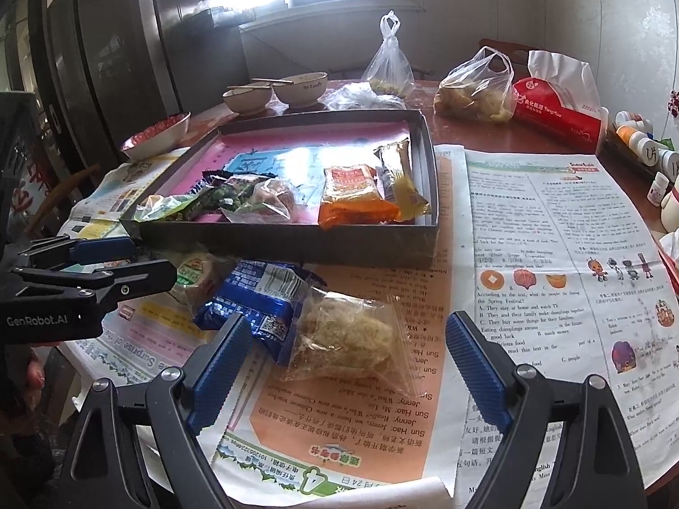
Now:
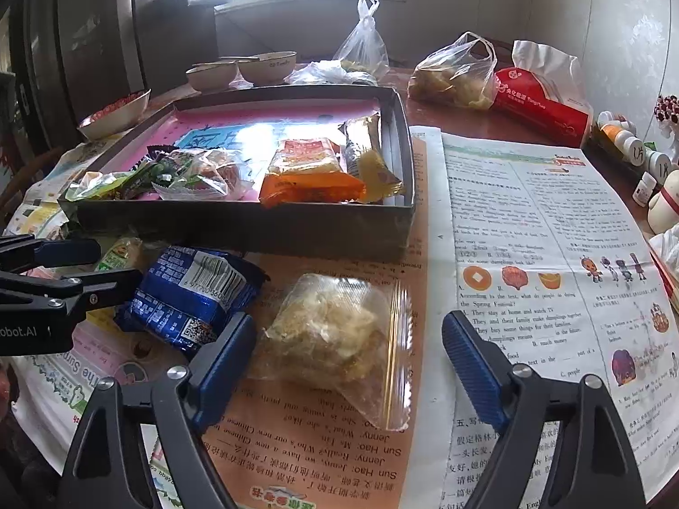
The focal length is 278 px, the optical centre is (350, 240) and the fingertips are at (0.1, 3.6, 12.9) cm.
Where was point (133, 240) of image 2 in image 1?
[206, 255]
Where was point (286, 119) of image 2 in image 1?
[326, 143]
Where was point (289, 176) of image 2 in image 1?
[340, 204]
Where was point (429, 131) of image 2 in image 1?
[454, 150]
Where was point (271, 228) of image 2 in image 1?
[325, 244]
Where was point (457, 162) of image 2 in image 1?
[478, 178]
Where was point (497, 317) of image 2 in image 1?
[507, 312]
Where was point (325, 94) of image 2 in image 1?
[359, 119]
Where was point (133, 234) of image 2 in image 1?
[204, 250]
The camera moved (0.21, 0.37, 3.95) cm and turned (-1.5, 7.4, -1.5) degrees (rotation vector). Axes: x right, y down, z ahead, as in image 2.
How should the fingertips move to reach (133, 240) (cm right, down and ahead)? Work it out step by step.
In image 1: (206, 255)
Lens distortion: too large to triangulate
Depth by eye ≈ 13.2 cm
Right of the camera ≈ -13.3 cm
Down from the camera ≈ 0.0 cm
Offset = (right, down, depth) − fingertips = (-13.3, 0.0, 13.2) − (0.1, 3.6, 12.9) = (-13.4, -3.6, 0.3) cm
Between the fingers? no
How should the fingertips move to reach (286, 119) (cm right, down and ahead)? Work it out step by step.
In image 1: (326, 143)
Lens distortion: too large to triangulate
Depth by eye ≈ 27.8 cm
Right of the camera ≈ -7.0 cm
Down from the camera ≈ -13.2 cm
Offset = (right, down, depth) − fingertips = (-7.0, -13.2, 27.8) − (0.1, 3.6, 12.9) = (-7.1, -16.8, 14.9) cm
Between the fingers? no
